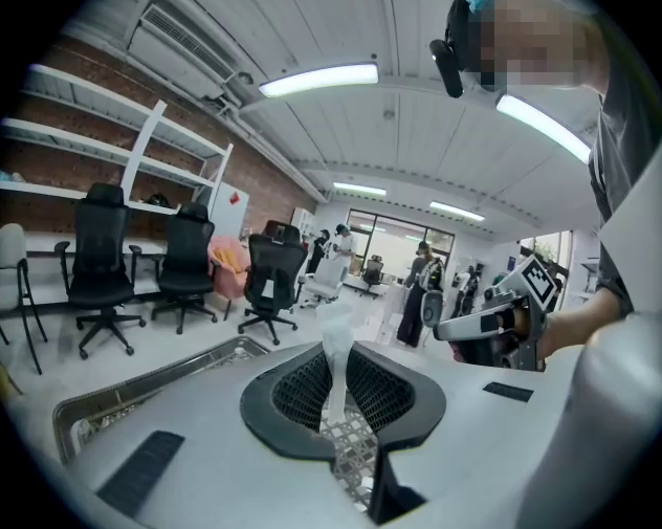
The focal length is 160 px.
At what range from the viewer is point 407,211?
425.2 cm

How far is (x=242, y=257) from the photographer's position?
2018 millimetres

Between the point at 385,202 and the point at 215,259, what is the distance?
450.4 centimetres

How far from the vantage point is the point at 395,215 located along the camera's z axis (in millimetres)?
4373

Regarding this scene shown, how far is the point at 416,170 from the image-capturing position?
2.431m

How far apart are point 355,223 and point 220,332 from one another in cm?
436.8

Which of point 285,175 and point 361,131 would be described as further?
point 285,175

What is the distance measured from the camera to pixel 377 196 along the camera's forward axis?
4.218 m

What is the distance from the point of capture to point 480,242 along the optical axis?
11.782 ft

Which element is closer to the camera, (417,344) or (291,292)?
(291,292)

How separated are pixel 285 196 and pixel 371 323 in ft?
11.348

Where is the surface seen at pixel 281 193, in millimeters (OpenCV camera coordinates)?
(-1196, -1706, 3525)

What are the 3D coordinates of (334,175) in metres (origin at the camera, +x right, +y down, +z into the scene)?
(0.082, -2.213, 3.623)

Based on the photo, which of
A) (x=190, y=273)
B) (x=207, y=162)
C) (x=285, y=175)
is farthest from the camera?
(x=285, y=175)

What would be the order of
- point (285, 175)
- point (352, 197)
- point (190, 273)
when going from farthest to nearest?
point (352, 197) > point (285, 175) > point (190, 273)

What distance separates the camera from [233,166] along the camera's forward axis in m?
2.196

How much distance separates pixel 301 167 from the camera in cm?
333.2

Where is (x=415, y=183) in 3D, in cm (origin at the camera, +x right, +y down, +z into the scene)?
(158.7, -153.4, 258.9)

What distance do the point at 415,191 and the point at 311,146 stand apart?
246.9 centimetres

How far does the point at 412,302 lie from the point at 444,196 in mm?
2622

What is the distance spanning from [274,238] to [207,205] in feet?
3.893

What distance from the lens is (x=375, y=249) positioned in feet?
15.362

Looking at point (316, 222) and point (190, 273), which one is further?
point (316, 222)
